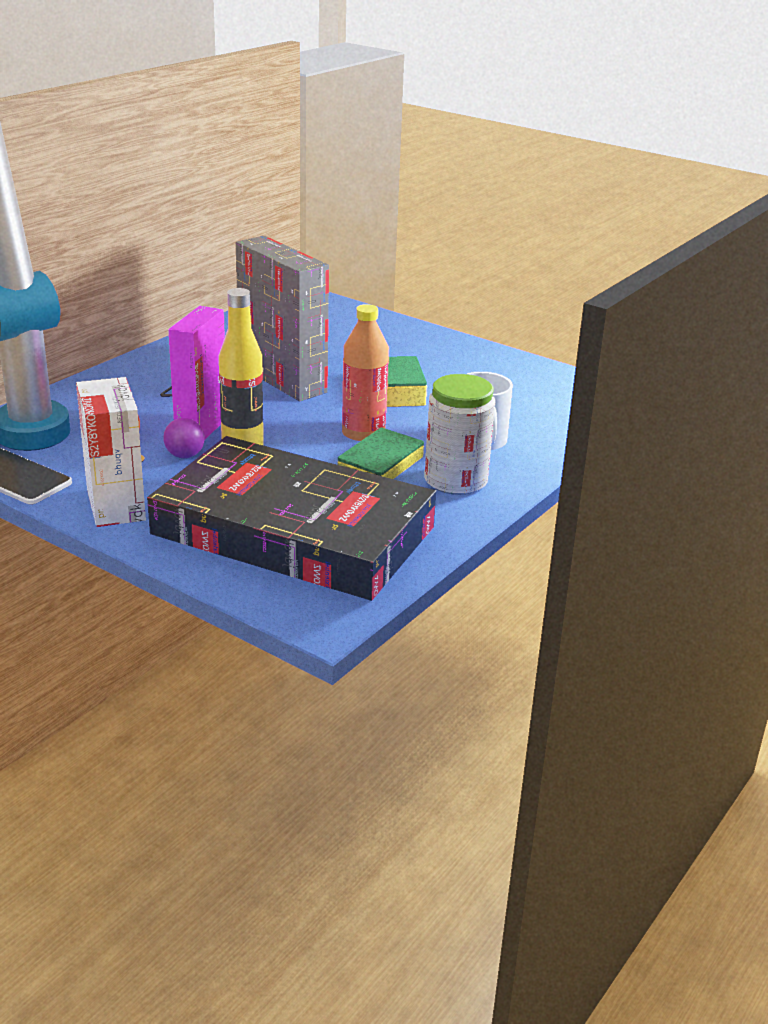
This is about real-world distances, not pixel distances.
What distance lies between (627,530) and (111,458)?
2.206 feet

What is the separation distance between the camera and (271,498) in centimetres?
150.6

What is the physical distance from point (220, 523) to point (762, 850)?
3.671 ft

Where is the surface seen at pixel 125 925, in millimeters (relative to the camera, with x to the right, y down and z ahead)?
(-389, 622, 1821)

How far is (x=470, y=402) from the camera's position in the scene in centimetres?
156.8

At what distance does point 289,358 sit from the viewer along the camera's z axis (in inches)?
72.88

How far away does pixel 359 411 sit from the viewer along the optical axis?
1.741 m

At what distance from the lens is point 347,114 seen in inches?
122.21

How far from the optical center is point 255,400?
1.684 metres

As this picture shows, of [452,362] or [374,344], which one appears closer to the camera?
[374,344]

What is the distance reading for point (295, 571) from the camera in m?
1.451

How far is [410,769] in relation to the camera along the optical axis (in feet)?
6.990

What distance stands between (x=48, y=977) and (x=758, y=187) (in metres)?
4.725

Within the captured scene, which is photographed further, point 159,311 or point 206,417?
point 159,311

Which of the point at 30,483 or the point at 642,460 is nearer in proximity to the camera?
the point at 642,460

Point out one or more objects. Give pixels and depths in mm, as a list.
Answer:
- jar (459, 433): 1587 mm
- box (197, 366): 1678 mm

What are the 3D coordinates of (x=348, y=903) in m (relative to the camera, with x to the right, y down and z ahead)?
(-0.055, 0.605, 1.872)

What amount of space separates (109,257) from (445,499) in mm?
697
